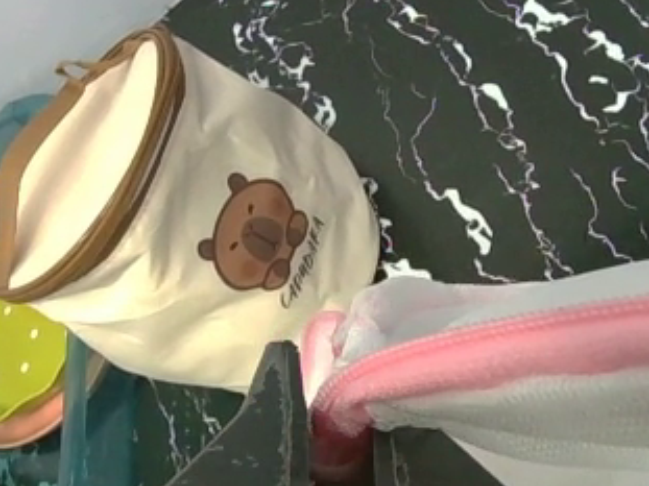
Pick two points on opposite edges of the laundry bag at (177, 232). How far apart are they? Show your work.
Physical span ≈ 17.5 cm
Edges: (104, 356), (263, 91)
Apparent span = √((263 − 104)² + (356 − 91)²) = 309 px
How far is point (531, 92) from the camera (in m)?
0.503
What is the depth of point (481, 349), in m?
0.107
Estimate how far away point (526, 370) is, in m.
0.107
